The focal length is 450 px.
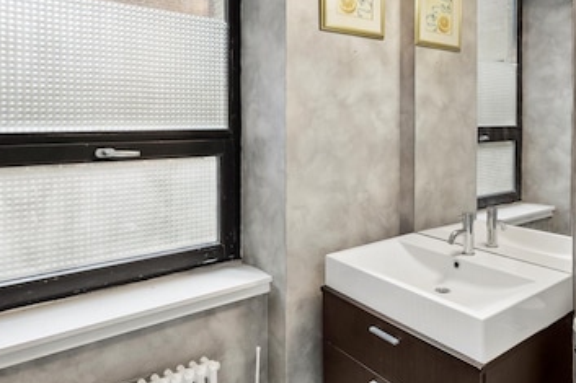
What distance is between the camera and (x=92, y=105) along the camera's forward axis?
1726mm

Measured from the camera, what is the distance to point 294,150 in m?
1.80

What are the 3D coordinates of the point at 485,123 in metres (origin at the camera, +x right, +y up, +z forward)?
(0.82, 0.29, 1.74)

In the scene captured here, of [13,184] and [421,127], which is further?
[421,127]

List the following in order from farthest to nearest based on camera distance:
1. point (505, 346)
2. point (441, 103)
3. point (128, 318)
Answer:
point (441, 103)
point (128, 318)
point (505, 346)

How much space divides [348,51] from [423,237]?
92cm

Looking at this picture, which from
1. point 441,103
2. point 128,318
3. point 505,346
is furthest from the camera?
point 441,103

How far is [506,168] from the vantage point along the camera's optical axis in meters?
1.67

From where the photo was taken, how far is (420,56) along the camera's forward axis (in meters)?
1.97

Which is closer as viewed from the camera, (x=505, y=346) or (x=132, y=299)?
(x=505, y=346)

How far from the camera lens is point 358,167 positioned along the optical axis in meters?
2.01

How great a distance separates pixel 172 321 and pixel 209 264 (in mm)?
318

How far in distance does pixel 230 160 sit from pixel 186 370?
2.78 feet

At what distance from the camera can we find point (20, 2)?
1.55 metres

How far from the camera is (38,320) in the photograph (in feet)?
5.29

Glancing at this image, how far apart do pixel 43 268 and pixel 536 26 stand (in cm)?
197

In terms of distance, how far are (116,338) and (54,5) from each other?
1.18m

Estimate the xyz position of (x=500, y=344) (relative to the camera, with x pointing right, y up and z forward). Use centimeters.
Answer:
(61, -43, 127)

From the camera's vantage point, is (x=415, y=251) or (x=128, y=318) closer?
(x=128, y=318)

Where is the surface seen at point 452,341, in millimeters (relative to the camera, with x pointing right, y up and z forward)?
(487, -429, 1314)

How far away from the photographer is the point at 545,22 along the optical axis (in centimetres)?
145

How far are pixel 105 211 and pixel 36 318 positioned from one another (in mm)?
403

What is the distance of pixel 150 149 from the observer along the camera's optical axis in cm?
185
